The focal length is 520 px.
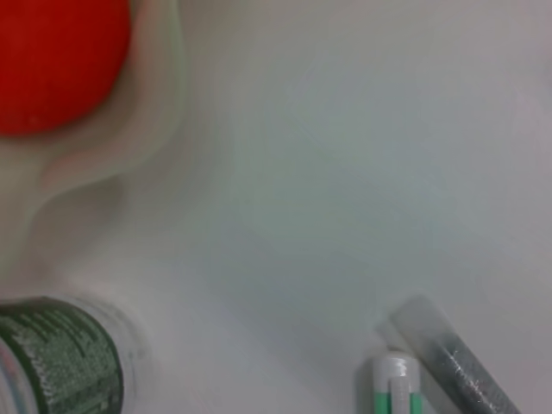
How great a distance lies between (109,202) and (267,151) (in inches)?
2.55

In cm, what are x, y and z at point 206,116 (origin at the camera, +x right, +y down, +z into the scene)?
(-2.5, -3.7, 20.6)

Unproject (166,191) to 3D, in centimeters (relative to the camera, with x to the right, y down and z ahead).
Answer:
(-4.0, -0.7, 20.4)

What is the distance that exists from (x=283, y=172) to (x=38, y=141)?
98 millimetres

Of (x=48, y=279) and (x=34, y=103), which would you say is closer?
(x=34, y=103)

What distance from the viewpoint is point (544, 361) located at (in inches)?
7.32

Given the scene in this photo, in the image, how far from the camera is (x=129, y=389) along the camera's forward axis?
17.4 centimetres

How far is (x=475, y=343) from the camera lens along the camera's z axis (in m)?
0.19

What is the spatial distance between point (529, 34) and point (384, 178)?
78 millimetres

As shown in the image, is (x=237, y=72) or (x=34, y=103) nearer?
(x=34, y=103)

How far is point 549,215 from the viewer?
0.19 metres

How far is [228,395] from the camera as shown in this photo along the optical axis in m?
0.19

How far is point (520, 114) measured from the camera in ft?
0.65

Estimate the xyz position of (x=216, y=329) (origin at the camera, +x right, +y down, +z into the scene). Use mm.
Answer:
(-20, 45, 196)

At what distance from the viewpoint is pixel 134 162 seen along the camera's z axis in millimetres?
205

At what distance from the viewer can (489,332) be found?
189 mm

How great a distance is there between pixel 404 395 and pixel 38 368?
0.12 meters

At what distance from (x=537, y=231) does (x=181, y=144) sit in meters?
0.14

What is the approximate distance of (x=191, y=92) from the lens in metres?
0.21

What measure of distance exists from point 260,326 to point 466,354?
7.4 cm
